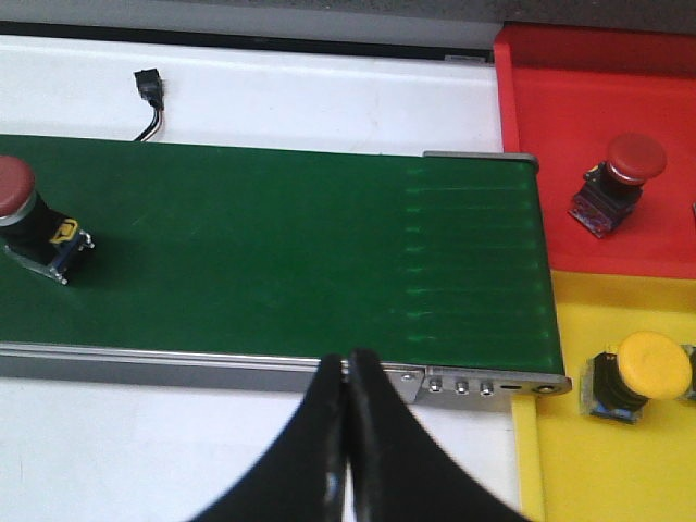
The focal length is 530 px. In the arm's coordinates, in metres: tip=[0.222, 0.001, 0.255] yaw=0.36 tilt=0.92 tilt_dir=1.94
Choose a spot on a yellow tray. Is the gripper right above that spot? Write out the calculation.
Yellow tray: pixel (588, 468)
Spot straight below the gripper: (364, 519)
Gap right in the picture ≈ 0.138 m
Gap up in the picture ≈ 0.026 m
Picture right, in the arm's axes = (cos(yaw), sin(yaw)) = (cos(0.36), sin(0.36)) = (0.936, 0.352)
Picture up, in the arm's axes = (-sin(yaw), cos(yaw)) = (-0.352, 0.936)
Move = gap right · picture right + gap up · picture up = 0.138 · (0.936, 0.352) + 0.026 · (-0.352, 0.936) = (0.120, 0.073) m
Target = tip + move = (0.222, 0.001) + (0.120, 0.073) = (0.342, 0.074) m
Length of the move = √(0.120² + 0.073²) = 0.140 m
Lined up (within 0.02 m)? 0.140 ≥ 0.02, so no
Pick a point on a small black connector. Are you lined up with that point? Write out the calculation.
Small black connector: pixel (148, 81)
Spot straight below the gripper: (364, 519)
Gap right in the picture ≈ -0.181 m
Gap up in the picture ≈ 0.347 m
Picture right, in the arm's axes = (cos(yaw), sin(yaw)) = (cos(0.36), sin(0.36)) = (0.936, 0.352)
Picture up, in the arm's axes = (-sin(yaw), cos(yaw)) = (-0.352, 0.936)
Move = gap right · picture right + gap up · picture up = -0.181 · (0.936, 0.352) + 0.347 · (-0.352, 0.936) = (-0.292, 0.261) m
Target = tip + move = (0.222, 0.001) + (-0.292, 0.261) = (-0.070, 0.262) m
Length of the move = √((-0.292)² + 0.261²) = 0.392 m
Lined up (within 0.02 m)? 0.392 ≥ 0.02, so no
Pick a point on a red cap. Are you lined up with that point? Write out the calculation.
Red cap: pixel (636, 157)
Spot straight below the gripper: (364, 519)
Gap right in the picture ≈ 0.185 m
Gap up in the picture ≈ 0.203 m
Picture right, in the arm's axes = (cos(yaw), sin(yaw)) = (cos(0.36), sin(0.36)) = (0.936, 0.352)
Picture up, in the arm's axes = (-sin(yaw), cos(yaw)) = (-0.352, 0.936)
Move = gap right · picture right + gap up · picture up = 0.185 · (0.936, 0.352) + 0.203 · (-0.352, 0.936) = (0.102, 0.255) m
Target = tip + move = (0.222, 0.001) + (0.102, 0.255) = (0.324, 0.256) m
Length of the move = √(0.102² + 0.255²) = 0.275 m
Lined up (within 0.02 m)? 0.275 ≥ 0.02, so no
